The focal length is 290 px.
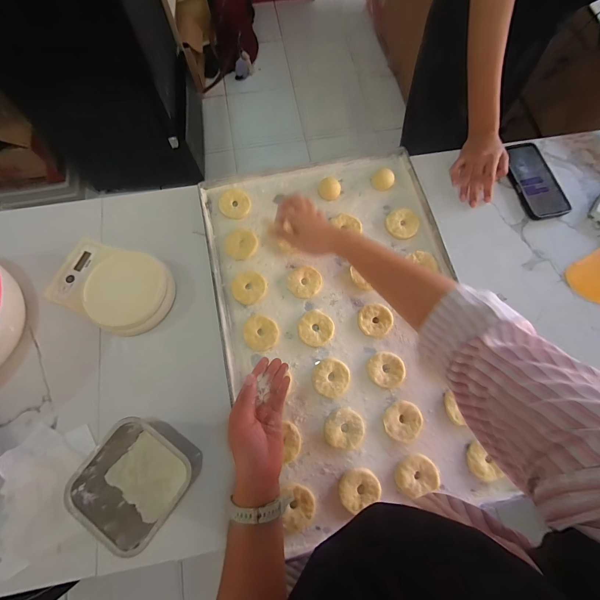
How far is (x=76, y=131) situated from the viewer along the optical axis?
1172mm

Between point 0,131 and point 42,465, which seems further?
point 0,131

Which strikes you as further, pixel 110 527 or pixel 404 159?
pixel 404 159

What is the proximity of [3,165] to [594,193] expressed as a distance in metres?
1.90

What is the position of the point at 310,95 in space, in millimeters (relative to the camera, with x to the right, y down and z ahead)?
(60, -1174, 1680)

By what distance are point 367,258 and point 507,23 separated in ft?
1.60

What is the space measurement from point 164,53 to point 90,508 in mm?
1457

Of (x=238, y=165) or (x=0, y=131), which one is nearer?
(x=0, y=131)

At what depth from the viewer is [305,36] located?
72.75 inches

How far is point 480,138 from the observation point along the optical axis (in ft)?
1.84

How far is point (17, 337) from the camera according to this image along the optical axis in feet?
1.56

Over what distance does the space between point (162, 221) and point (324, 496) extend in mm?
544

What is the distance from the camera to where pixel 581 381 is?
228 millimetres

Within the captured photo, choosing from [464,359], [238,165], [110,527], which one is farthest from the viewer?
[238,165]

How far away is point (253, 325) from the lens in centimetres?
48.4

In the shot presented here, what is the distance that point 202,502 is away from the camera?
407 mm

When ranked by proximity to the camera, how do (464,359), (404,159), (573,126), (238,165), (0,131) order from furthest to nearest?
1. (238,165)
2. (0,131)
3. (573,126)
4. (404,159)
5. (464,359)

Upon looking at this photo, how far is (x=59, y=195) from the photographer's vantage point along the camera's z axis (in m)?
1.36

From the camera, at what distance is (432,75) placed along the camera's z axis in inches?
31.29

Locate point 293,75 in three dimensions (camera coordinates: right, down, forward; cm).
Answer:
(-4.0, -133.5, 173.8)

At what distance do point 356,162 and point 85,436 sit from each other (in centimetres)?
65.8

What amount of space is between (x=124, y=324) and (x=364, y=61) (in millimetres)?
2101

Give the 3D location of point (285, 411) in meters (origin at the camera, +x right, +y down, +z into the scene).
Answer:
(-0.023, 0.173, 0.454)
